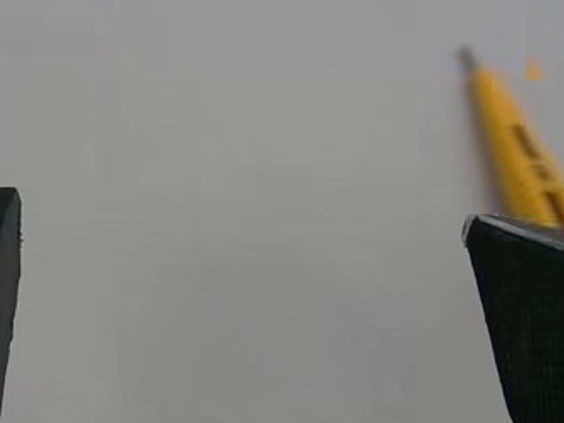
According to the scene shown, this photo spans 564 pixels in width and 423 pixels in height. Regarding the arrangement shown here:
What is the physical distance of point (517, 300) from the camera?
0.09 metres

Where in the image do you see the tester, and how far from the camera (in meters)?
(519, 159), 0.225 meters

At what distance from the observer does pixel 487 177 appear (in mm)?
228

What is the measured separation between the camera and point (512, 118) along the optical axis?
242 mm

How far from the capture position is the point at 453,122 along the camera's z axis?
0.815ft

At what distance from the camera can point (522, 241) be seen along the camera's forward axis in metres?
0.09
